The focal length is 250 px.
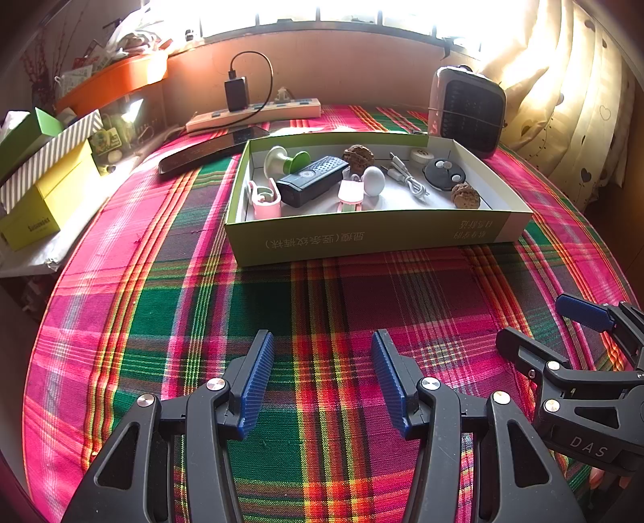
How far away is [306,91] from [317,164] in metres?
0.426

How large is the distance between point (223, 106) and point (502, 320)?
660 mm

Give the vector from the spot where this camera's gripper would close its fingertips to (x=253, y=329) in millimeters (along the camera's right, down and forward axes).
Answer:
(-38, -4, 1)

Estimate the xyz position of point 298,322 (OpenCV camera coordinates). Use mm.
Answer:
(-13, 27, 135)

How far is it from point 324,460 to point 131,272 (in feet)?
0.625

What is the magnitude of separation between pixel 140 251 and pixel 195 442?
18.7cm

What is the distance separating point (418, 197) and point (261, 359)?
0.193 metres

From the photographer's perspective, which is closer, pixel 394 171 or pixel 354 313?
pixel 354 313

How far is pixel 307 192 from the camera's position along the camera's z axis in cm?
18.3

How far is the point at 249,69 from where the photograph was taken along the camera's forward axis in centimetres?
41.1

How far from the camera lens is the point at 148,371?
11.1 centimetres

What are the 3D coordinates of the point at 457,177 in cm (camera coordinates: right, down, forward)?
(13.6, -9.7, 20.9)

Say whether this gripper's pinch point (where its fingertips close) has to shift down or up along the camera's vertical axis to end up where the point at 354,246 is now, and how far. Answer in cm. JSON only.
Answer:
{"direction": "up", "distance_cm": 5.2}

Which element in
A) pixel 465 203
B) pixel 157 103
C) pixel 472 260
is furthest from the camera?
pixel 157 103

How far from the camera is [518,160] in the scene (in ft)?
1.133

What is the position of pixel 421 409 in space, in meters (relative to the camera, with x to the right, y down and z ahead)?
(0.032, 0.043, 0.066)

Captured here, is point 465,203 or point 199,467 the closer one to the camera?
point 199,467

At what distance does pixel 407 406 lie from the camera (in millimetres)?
66

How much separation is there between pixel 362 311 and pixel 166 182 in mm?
271

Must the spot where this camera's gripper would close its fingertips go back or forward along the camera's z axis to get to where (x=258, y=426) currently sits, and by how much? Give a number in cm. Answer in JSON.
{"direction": "back", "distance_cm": 3.2}

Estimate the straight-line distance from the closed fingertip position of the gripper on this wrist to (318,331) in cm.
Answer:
0.4

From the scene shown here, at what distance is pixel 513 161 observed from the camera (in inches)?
13.10

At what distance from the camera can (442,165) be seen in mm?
220

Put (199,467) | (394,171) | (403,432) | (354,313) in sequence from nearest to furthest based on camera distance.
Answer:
(199,467) → (403,432) → (354,313) → (394,171)

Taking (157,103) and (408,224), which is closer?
(408,224)

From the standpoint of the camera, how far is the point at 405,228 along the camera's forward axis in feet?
0.494

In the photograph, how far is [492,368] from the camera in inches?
4.39
